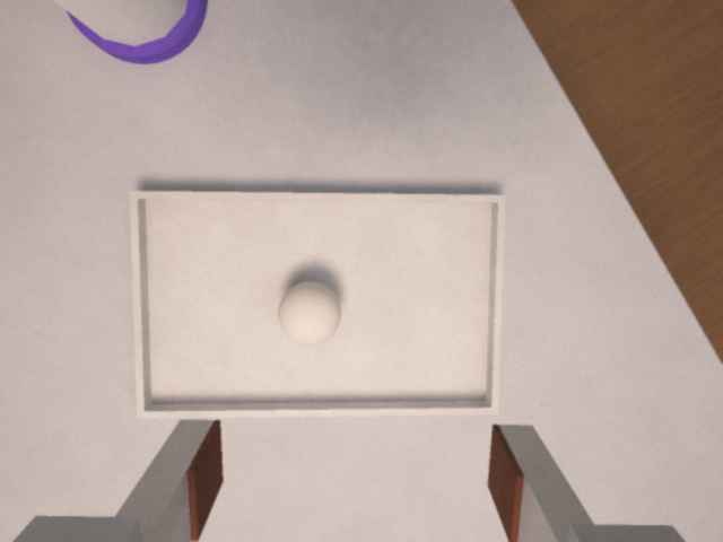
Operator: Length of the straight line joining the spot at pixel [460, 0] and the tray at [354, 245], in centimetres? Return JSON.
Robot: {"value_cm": 18.7}
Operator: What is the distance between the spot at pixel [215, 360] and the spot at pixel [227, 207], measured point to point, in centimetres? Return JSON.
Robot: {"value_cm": 11.1}
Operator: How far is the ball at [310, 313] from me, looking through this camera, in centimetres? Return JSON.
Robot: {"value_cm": 33.4}
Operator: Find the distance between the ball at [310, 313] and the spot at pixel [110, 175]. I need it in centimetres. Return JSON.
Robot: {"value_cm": 17.3}
